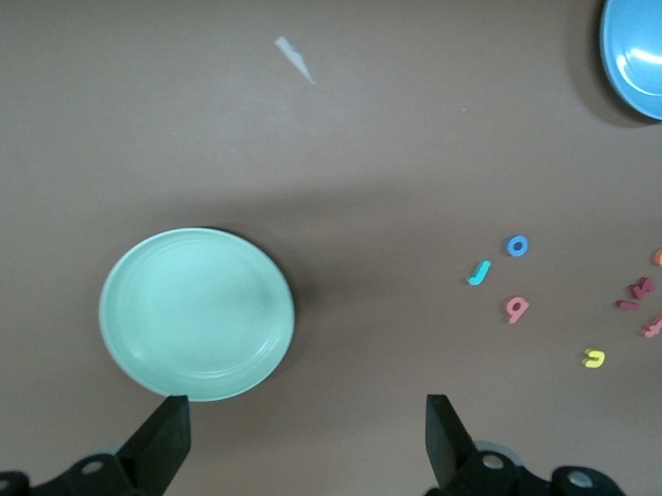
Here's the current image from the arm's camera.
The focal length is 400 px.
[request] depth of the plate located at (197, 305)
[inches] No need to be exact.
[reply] ~17 inches.
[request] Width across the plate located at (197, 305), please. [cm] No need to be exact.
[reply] ~20 centimeters.
